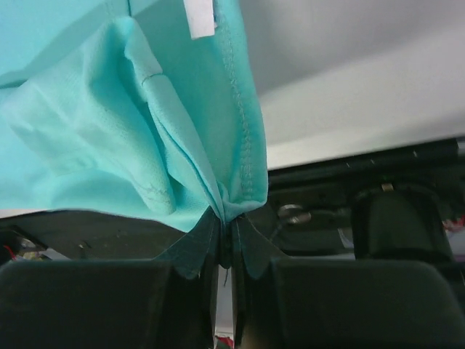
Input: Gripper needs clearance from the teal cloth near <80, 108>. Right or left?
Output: right
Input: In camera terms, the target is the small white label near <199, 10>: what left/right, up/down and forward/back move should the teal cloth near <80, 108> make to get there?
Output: right: 74 millimeters, up: 42 millimeters, back: 29 millimeters
